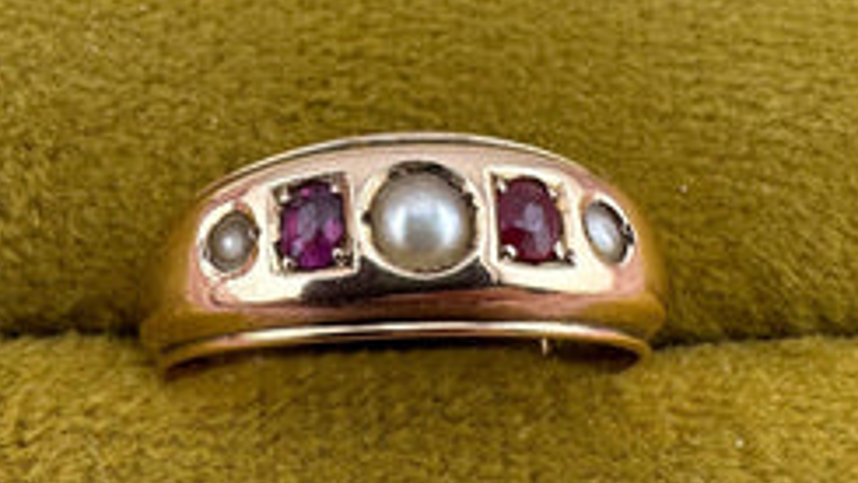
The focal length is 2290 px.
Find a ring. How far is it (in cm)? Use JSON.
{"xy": [407, 253], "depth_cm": 9.0}
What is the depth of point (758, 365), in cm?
10.7
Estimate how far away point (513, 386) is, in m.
0.103
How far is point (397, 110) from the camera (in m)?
0.113
